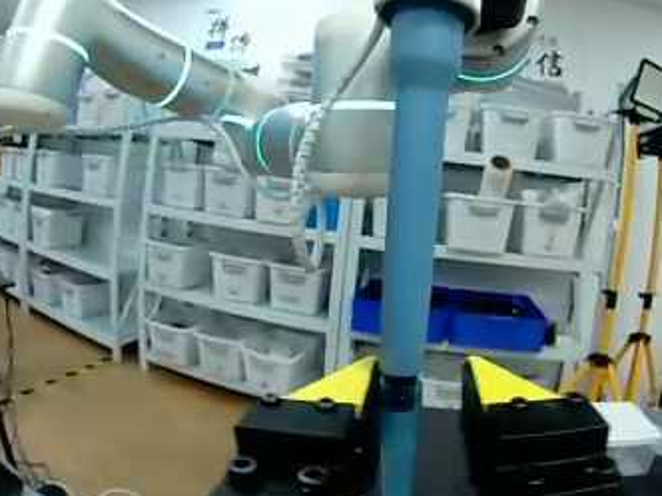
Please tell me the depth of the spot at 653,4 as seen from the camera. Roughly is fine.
Roughly 1.7 metres.
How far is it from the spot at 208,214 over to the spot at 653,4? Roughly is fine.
Roughly 3.0 metres.
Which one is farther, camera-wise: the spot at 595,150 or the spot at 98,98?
The spot at 98,98.
